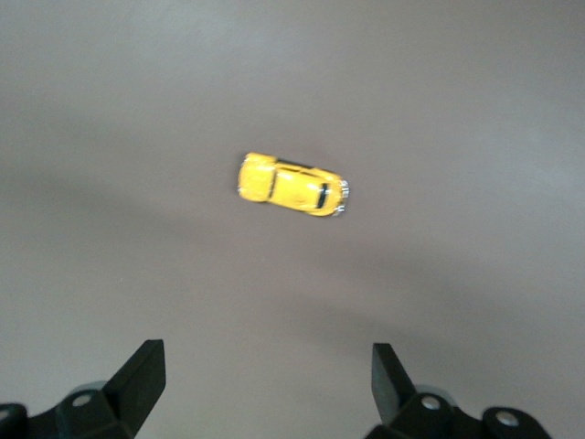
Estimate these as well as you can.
**How far is it from the car at (293, 184) over to the surface at (388, 320), in centimetres?**
19.3 cm

**How far into the scene is the car at (293, 184), counting from the camera, in centimetres?**
33.7 cm

**Camera-to-surface at (16, 226) range, in centimetres?**
41.0 cm

**what depth is the surface at (394, 57) at
[centimetres]**
34.0 cm

**Say the depth of the surface at (519, 195). [centimetres]**
35.9 cm

